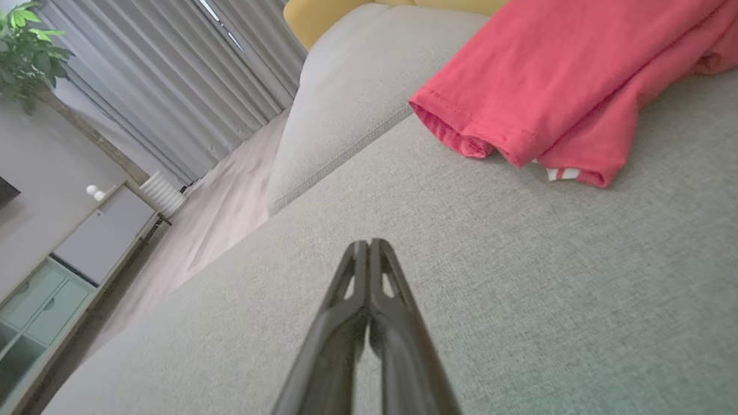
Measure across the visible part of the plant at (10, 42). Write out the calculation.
Actual size ≈ 67.9 cm
Edges: (0, 97), (18, 4)
Apparent size = √((18 - 0)² + (97 - 4)²) = 95 px
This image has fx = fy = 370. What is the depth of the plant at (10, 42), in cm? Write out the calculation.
Depth = focal length × actual size / apparent size = 370 × 67.9 / 95 = 264.5 cm
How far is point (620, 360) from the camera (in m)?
0.136
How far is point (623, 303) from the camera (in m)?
0.147
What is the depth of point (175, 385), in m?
0.302
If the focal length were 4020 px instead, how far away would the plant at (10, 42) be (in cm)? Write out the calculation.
Depth = focal length × actual size / apparent size = 4020 × 67.9 / 95 = 2873.2 cm
